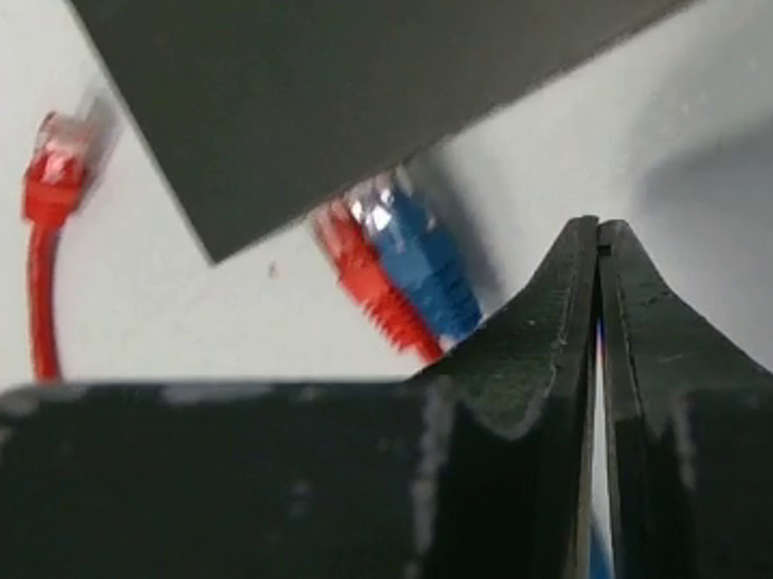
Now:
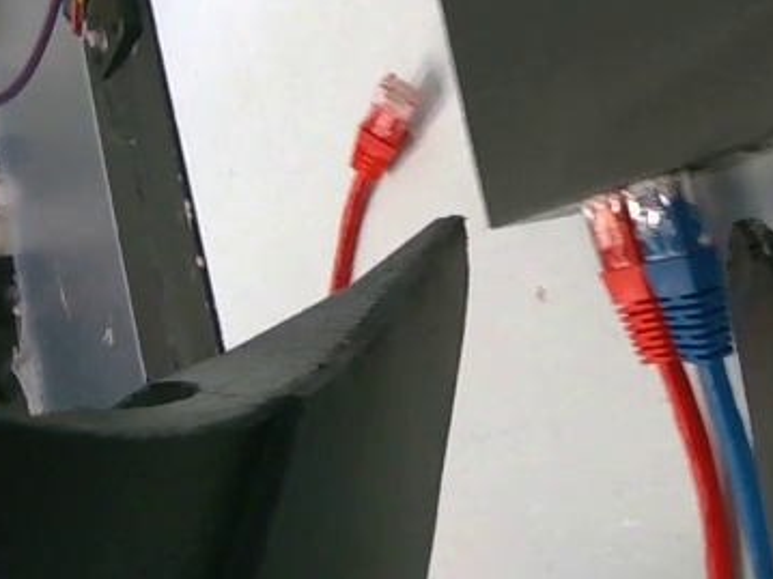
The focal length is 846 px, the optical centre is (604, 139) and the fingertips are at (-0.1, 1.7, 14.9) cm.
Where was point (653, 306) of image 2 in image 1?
[397, 296]
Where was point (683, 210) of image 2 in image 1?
[404, 200]
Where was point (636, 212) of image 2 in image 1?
[360, 213]
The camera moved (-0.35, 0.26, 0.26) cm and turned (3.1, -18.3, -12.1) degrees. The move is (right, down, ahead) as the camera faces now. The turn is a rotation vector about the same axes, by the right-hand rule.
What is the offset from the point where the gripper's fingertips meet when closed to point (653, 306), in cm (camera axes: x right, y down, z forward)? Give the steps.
Same point in image 1: (397, 296)
Lens distortion: small, but the parallax is too slight for a reliable depth
Depth ≈ 17.0 cm
Right of the camera = (x - centre x) * depth / focal length = (653 - 604) * 17.0 / 846 = 1.0 cm
Down from the camera = (y - centre y) * depth / focal length = (306 - 139) * 17.0 / 846 = 3.4 cm
From the fingertips = (right, down, depth) - fingertips = (1.0, 3.4, 17.0) - (-0.1, 1.7, 14.9) = (1.1, 1.7, 2.1) cm
Between the fingers? no
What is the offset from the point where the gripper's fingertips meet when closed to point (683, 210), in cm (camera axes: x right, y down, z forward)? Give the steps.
Same point in image 1: (404, 200)
Lens distortion: small
With the camera's turn undone = (404, 200) rotated by (-3.1, 18.3, 12.1) degrees = (663, 230)
Shift in x = 663 - 683 = -20 px
Pixels from centre = 663 - 604 = 59 px
Depth = (focal length * move right - pixels from centre * move ahead) / shift = (846 * (-0.35) - 59 * 0.26) / (-20) = (-296.1 - 15.34) / (-20) = -311.44 / (-20) = 15.6 cm
Right of the camera = (x - centre x) * depth / focal length = (683 - 604) * 15.6 / 846 = 1.5 cm
Down from the camera = (y - centre y) * depth / focal length = (210 - 139) * 15.6 / 846 = 1.3 cm
From the fingertips = (right, down, depth) - fingertips = (1.5, 1.3, 15.6) - (-0.1, 1.7, 14.9) = (1.6, -0.4, 0.7) cm
Between the fingers? maybe
